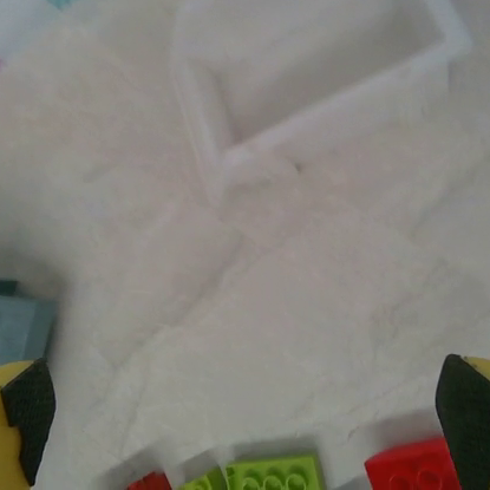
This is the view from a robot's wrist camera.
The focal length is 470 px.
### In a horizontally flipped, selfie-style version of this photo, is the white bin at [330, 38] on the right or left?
left

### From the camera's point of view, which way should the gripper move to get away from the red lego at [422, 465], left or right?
left

